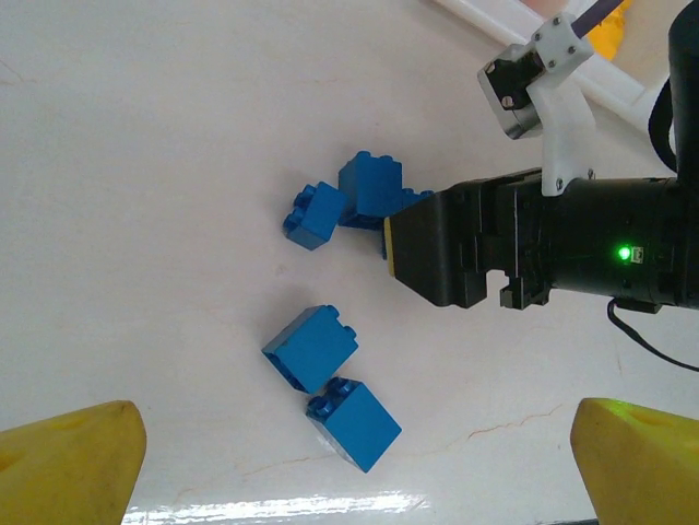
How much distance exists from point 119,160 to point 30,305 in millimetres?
88

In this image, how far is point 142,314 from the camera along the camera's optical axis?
0.753 feet

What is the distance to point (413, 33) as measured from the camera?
1.112 feet

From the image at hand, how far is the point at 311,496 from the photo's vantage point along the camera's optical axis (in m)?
0.250

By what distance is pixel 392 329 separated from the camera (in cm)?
28.8

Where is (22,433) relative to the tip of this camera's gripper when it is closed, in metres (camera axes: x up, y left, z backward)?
(0.004, 0.060, 0.018)

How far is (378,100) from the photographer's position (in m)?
0.315

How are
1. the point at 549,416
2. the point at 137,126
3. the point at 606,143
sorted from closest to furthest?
the point at 137,126
the point at 549,416
the point at 606,143

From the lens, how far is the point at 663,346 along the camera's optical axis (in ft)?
1.315

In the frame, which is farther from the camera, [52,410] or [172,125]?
[172,125]

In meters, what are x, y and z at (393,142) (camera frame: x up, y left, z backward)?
(0.087, -0.032, -0.314)

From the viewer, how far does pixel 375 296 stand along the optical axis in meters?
0.287

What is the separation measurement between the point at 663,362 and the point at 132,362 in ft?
1.459

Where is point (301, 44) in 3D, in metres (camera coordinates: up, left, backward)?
(0.151, 0.033, -0.296)

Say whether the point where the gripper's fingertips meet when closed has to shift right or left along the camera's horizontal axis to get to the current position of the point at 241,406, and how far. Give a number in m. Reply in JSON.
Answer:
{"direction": "left", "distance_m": 0.063}

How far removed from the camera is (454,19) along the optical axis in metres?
0.359

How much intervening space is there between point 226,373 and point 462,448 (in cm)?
17.1

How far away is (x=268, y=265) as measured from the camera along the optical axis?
0.262 meters

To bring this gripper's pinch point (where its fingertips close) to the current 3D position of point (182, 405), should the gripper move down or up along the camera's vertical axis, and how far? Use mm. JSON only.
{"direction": "down", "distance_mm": 42}

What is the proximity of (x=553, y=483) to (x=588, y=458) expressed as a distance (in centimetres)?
28.7

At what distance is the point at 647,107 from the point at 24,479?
48.3 cm

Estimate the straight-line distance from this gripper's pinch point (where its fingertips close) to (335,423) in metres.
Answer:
0.147

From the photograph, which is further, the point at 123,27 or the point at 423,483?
the point at 423,483

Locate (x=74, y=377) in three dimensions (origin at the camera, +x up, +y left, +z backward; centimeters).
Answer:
(-5.8, 13.8, -21.2)

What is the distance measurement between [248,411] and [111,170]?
154mm

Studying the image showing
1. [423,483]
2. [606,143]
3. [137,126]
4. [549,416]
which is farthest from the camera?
[606,143]

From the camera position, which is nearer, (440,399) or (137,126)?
(137,126)
